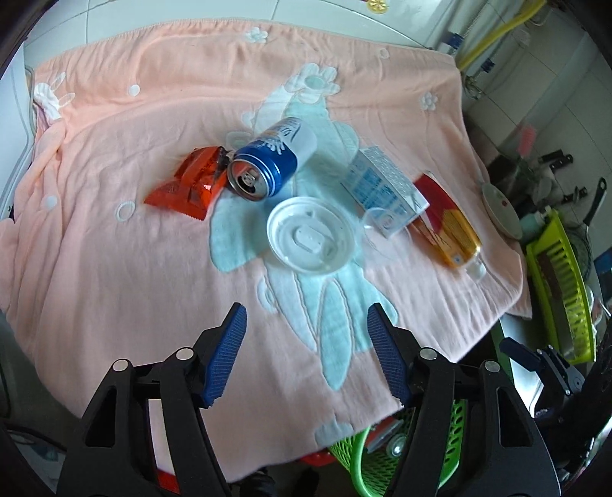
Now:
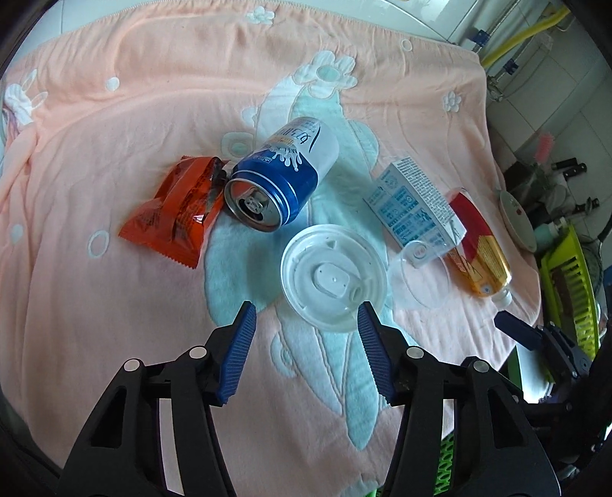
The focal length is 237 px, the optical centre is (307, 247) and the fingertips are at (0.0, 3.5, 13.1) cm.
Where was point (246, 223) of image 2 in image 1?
[242, 195]
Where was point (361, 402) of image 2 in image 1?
[335, 343]
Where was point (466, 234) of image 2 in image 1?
[429, 207]
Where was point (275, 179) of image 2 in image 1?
[264, 160]
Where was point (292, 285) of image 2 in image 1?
[277, 241]
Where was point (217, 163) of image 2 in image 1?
[222, 152]
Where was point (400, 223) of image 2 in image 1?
[370, 199]
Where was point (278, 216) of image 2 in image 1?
[266, 187]
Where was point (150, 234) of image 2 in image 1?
[170, 198]
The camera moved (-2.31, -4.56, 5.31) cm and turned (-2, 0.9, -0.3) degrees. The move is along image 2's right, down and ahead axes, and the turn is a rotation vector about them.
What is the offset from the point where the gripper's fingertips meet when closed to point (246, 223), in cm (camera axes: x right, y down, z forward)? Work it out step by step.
Same point in image 1: (242, 195)
Lens distortion: small
With the camera's turn undone = (242, 195) rotated by (2, -0.9, 0.3) degrees = (238, 186)
Shift in y = 186 - 223 = -37 px
Pixels from centre = 186 - 247 = -61 px
Depth = (focal length * move down - pixels from centre * move ahead) / shift = (237 * (-4.56) - (-61) * 5.31) / (-37) = (-1080.72 - (-323.91)) / (-37) = -756.81 / (-37) = 20.5 cm
Right of the camera ≈ -5.5 cm
Down from the camera ≈ -2.1 cm
Offset = (right, down, depth) - fingertips = (-5.5, -2.1, 20.5) - (0.0, 3.5, 13.1) = (-5.5, -5.6, 7.4) cm
Would closing now pinch that exact spot? no
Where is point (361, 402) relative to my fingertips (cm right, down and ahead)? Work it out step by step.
Same point in image 1: (335, 343)
Lens distortion: too large to triangulate
Depth by eye ≈ 16.4 cm
Right of the camera ≈ 4.5 cm
Down from the camera ≈ 13.1 cm
Offset = (right, down, depth) - fingertips = (4.5, 13.1, 16.4) - (0.0, 3.5, 13.1) = (4.5, 9.6, 3.3) cm
Would closing now pinch that exact spot? no
